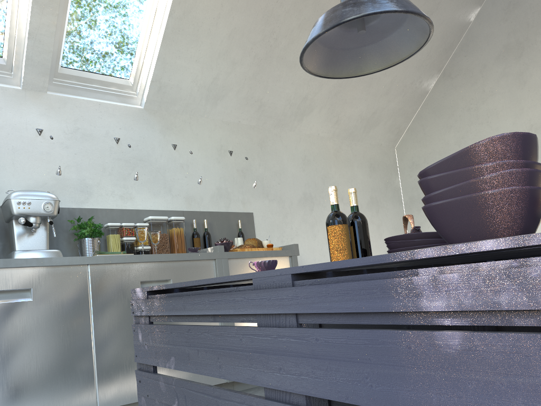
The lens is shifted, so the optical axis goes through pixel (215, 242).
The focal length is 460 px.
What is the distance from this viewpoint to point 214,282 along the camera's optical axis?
1158mm

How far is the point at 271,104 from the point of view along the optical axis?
452 cm

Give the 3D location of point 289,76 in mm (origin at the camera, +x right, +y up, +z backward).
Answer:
(740, 1577, -4406)

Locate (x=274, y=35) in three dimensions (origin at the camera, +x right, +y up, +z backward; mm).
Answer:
(554, 1814, -4047)

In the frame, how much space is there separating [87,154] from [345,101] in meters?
2.86

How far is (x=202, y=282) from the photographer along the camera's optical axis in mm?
1206

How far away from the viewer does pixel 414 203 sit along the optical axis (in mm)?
5631

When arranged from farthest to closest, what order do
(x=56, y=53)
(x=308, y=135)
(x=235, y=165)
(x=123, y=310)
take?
(x=308, y=135)
(x=235, y=165)
(x=56, y=53)
(x=123, y=310)

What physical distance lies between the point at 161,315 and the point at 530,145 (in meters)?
1.02

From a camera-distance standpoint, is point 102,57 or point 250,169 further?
point 250,169

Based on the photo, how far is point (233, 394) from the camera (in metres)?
1.08

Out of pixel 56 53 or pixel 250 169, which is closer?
pixel 56 53

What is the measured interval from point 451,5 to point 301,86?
1.83 meters

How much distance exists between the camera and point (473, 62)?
5010 mm

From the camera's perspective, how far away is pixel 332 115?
16.4 feet

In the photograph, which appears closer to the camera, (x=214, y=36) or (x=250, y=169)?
(x=214, y=36)

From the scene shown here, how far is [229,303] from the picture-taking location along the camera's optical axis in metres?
1.09

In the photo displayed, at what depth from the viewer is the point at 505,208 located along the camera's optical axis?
2.78ft

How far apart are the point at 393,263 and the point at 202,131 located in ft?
11.9

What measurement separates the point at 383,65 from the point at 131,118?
2548 mm

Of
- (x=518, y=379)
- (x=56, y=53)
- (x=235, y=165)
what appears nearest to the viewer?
(x=518, y=379)

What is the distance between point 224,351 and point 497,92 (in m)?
5.08

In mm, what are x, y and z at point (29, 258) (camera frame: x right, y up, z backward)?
(-1083, -96, -2725)
